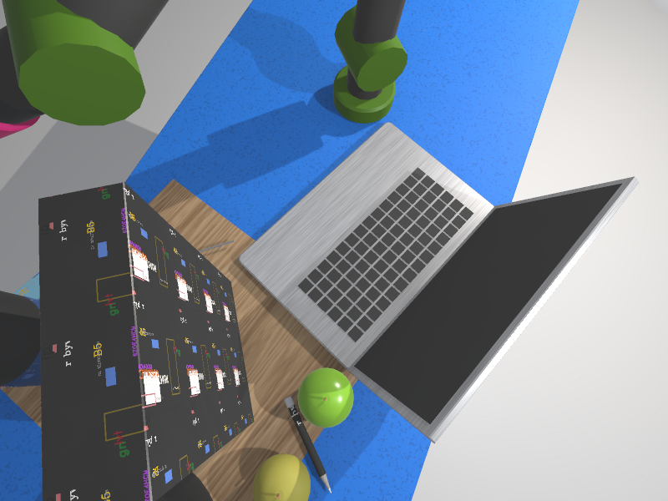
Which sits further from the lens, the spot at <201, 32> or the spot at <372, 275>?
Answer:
The spot at <201, 32>.
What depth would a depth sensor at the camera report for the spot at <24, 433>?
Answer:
46.9 cm.
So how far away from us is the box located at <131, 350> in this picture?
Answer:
21.4 cm.
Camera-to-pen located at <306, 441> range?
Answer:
46.7 cm.
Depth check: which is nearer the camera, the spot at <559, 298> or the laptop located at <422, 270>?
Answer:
The laptop located at <422, 270>.
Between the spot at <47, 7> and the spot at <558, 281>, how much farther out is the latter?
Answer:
10.0 cm.
